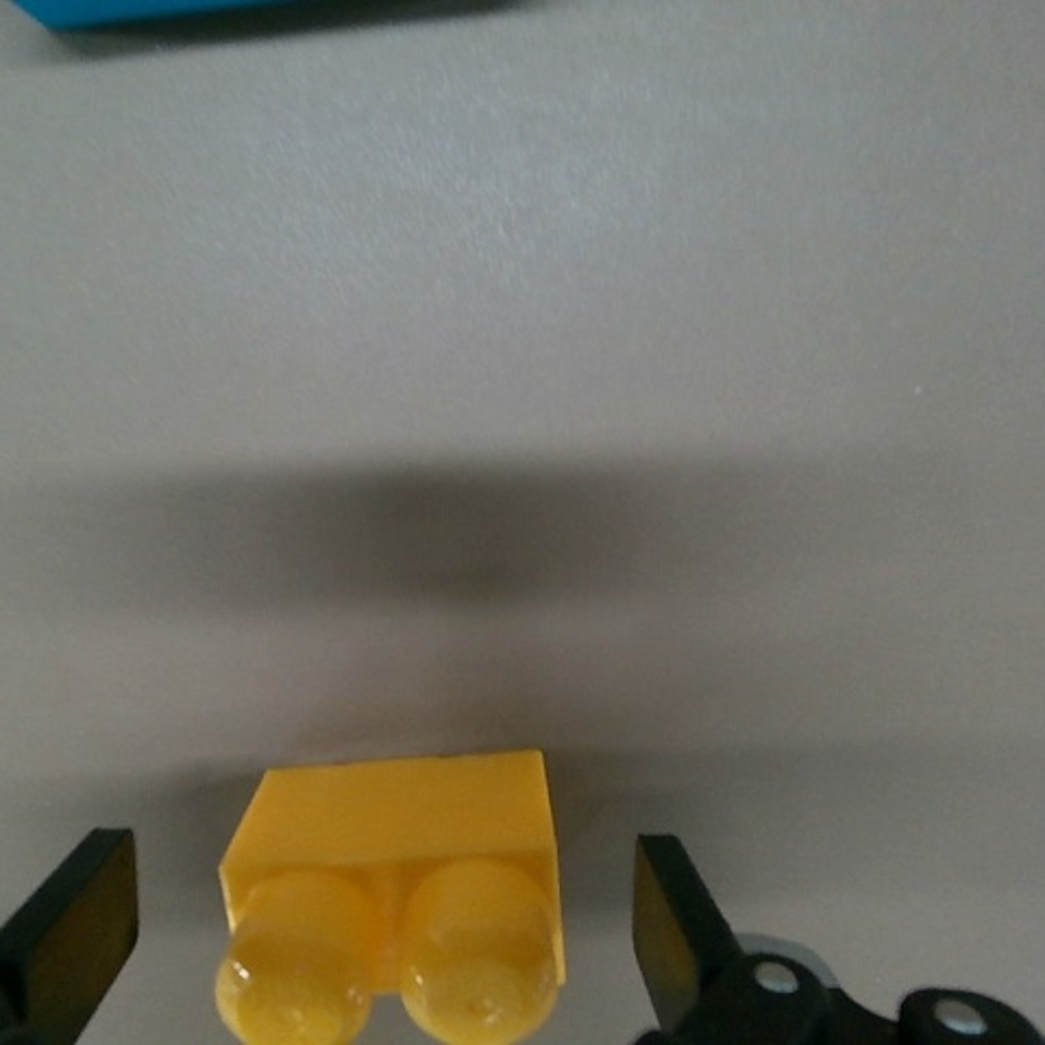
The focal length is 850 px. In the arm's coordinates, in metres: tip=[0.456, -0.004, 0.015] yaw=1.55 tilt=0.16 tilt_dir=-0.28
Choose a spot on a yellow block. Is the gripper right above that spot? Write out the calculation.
Yellow block: at (395, 882)
Spot straight below the gripper: (389, 850)
Gap right in the image ≈ 0.002 m
Gap up in the image ≈ 0.001 m
Image right, in the arm's axes = (cos(yaw), sin(yaw)) = (cos(1.55), sin(1.55)) = (0.021, 1.000)
Image up, in the arm's axes = (-sin(yaw), cos(yaw)) = (-1.000, 0.021)
Move = gap right × image right + gap up × image up = 0.002 × (0.021, 1.000) + 0.001 × (-1.000, 0.021) = (-0.001, 0.002) m
New position = tip + move = (0.456, -0.004) + (-0.001, 0.002) = (0.455, -0.002) m
Distance to move = √((-0.001)² + 0.002²) = 0.002 m
Lined up (within 0.02 m)? 0.002 < 0.02, so yes
